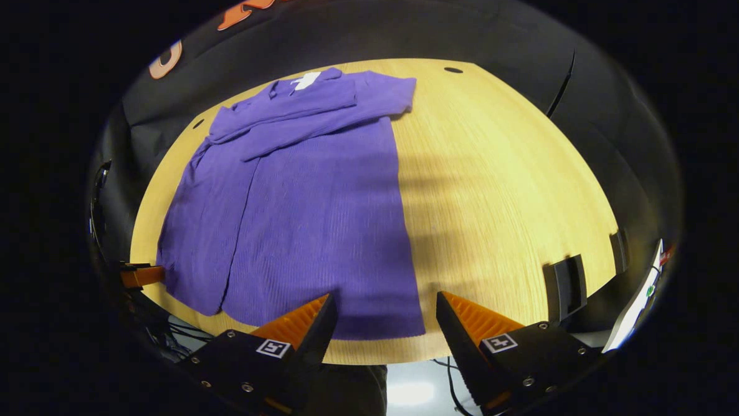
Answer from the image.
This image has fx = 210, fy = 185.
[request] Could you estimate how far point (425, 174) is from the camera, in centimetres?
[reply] 21.4 cm
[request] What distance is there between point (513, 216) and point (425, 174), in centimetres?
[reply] 11.3 cm
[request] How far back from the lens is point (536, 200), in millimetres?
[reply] 182 mm
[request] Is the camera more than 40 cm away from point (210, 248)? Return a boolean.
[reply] false
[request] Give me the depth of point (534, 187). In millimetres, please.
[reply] 191 mm
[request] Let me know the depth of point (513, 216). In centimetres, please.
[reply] 17.6 cm
